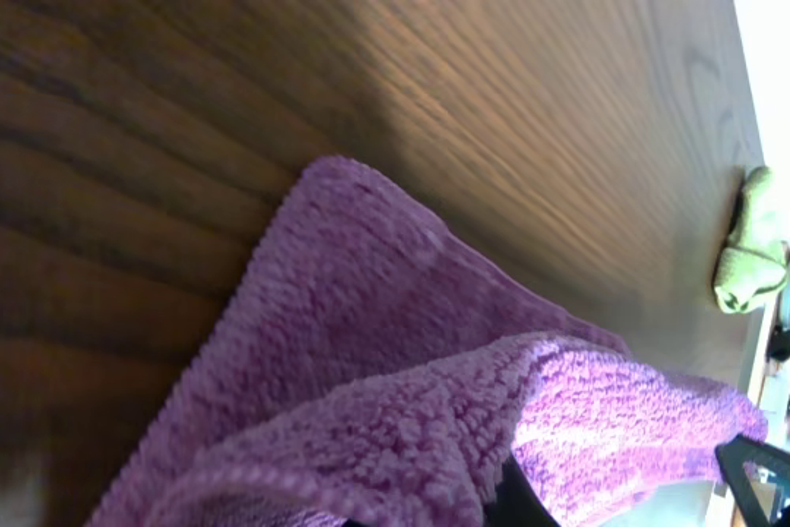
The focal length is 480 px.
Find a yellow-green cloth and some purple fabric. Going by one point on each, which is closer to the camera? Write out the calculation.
Yellow-green cloth: pixel (751, 264), depth: about 51.8 cm
Purple fabric: pixel (370, 300), depth: about 12.8 cm
Depths: 12.8 < 51.8
Closer to the camera: purple fabric
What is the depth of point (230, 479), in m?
0.072
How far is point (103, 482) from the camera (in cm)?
9.2
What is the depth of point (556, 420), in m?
0.158
